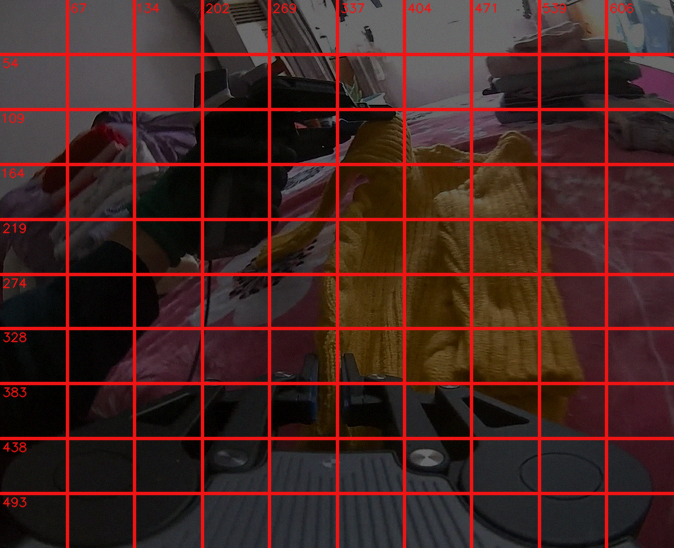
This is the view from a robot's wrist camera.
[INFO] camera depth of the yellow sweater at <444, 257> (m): 0.21
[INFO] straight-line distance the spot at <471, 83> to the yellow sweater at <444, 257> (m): 3.40
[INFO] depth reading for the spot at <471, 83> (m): 2.74
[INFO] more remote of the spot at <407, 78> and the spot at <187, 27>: spot at <407, 78>
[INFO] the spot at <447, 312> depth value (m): 0.18
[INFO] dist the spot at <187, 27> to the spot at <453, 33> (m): 2.41
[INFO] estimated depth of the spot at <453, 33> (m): 2.49
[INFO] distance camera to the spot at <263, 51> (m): 1.85
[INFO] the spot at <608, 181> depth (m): 0.25
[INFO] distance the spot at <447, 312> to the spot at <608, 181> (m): 0.26
